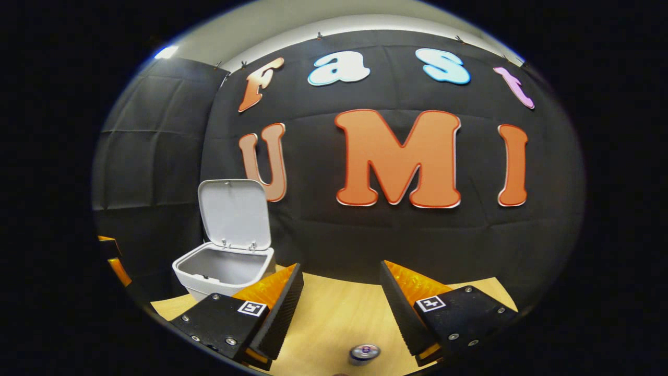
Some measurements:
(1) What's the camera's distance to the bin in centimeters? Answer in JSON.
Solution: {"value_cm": 34.7}
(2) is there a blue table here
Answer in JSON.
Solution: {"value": false}
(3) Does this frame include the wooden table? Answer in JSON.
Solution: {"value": true}
